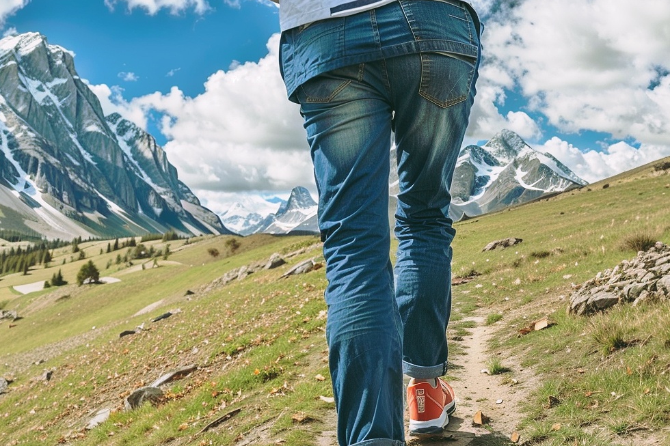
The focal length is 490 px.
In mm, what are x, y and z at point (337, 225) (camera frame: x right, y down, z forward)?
(-5, 23, 2993)

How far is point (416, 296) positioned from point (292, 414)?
227 centimetres

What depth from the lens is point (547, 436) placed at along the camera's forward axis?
12.8 ft

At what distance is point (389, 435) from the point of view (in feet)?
8.72

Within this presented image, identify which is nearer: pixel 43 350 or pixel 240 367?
pixel 240 367

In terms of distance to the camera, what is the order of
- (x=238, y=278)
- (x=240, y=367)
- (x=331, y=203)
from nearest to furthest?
1. (x=331, y=203)
2. (x=240, y=367)
3. (x=238, y=278)

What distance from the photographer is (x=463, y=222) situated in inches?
2829

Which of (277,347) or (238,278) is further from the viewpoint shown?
(238,278)

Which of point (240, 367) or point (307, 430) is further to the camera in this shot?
point (240, 367)

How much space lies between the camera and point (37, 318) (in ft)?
169

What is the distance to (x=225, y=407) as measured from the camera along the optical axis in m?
6.34

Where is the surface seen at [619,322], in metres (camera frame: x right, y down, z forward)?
(2.95, 1.09, 5.75)

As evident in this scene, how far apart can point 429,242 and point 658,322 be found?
2.97m

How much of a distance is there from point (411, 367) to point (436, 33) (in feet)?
7.53

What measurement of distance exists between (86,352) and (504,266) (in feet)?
64.8

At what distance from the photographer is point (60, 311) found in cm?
5046

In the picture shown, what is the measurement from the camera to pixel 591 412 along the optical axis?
13.5 ft

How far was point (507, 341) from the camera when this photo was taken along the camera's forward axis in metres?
7.41

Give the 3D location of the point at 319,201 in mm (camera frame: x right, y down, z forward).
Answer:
(-111, -116, 2995)

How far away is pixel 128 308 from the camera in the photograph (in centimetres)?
4297

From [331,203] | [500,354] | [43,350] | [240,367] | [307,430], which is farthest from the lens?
[43,350]

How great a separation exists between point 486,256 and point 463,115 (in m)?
19.4

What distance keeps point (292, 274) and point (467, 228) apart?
30540mm
